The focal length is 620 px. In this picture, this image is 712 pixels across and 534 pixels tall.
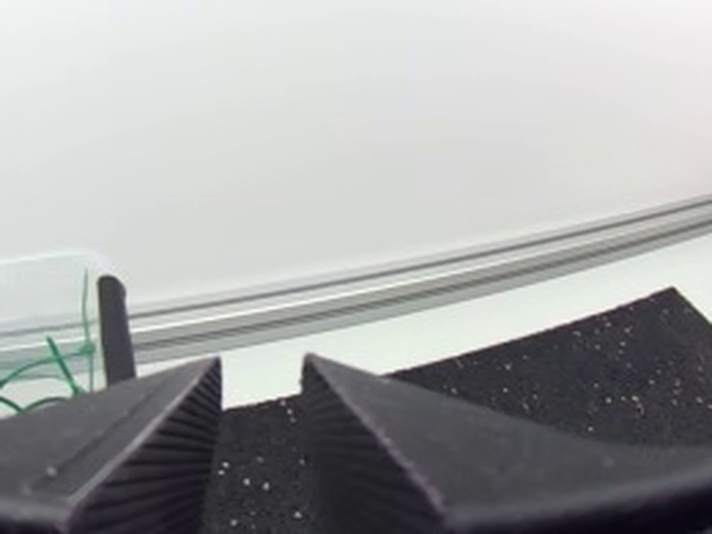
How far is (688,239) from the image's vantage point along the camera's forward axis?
78.5cm

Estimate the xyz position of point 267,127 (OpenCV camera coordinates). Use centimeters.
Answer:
(-7.3, -11.6, 50.3)

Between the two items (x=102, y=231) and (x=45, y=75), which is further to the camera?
(x=102, y=231)

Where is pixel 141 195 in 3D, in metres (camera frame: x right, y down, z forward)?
(-0.178, -0.058, 0.491)

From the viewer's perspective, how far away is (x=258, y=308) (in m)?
0.554

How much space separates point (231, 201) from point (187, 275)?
0.272ft

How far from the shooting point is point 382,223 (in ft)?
1.993

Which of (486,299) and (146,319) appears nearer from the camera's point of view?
(146,319)

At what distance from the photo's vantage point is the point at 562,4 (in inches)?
21.68

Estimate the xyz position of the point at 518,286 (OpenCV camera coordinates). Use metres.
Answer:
(0.180, 0.023, 0.670)

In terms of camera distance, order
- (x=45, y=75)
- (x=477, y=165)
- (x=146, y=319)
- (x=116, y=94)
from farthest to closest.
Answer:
1. (x=477, y=165)
2. (x=146, y=319)
3. (x=116, y=94)
4. (x=45, y=75)

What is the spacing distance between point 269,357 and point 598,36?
1.522 ft

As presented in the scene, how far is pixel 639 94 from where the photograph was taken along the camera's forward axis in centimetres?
65.9

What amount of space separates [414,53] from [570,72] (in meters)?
0.193

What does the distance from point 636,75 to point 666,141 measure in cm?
12.8

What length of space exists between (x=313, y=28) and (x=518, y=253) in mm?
334

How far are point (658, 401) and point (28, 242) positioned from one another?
57.2 cm

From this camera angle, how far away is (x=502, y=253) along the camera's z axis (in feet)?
2.159

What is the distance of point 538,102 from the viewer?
1.981ft

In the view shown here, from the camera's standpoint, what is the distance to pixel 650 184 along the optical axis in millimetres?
756

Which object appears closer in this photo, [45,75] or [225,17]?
[45,75]

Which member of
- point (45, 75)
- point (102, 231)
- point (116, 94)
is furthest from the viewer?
point (102, 231)

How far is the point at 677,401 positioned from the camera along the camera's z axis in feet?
1.684
